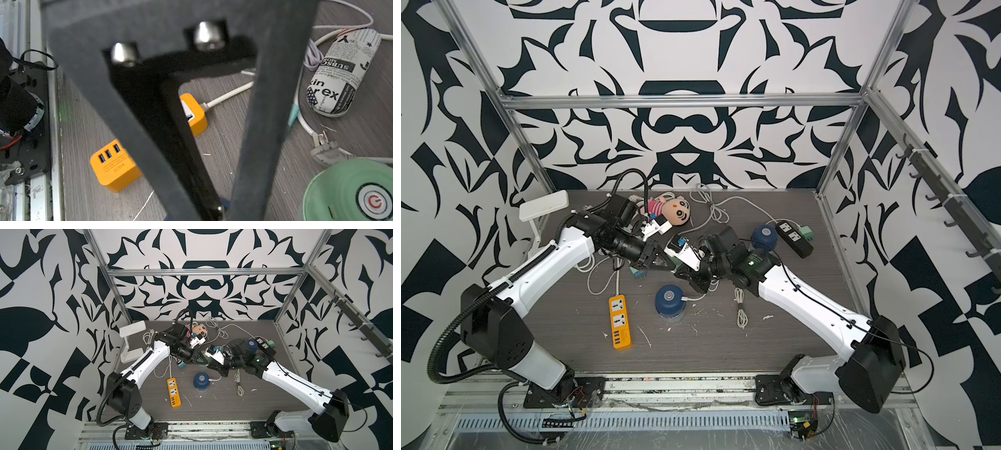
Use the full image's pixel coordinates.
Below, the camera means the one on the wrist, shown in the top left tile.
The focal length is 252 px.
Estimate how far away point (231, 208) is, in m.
0.07
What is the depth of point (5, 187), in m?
0.35
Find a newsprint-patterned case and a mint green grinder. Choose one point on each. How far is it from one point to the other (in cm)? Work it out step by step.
Newsprint-patterned case: at (341, 74), depth ≈ 33.1 cm
Mint green grinder: at (360, 214), depth ≈ 19.7 cm
Difference in the image plane ≈ 14.2 cm
Depth difference = 33.1 - 19.7 = 13.4 cm
Straight-line distance = sqrt(difference in the image plane^2 + depth difference^2) = sqrt(14.2^2 + 13.4^2) = 19.5 cm
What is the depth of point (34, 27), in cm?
48.3
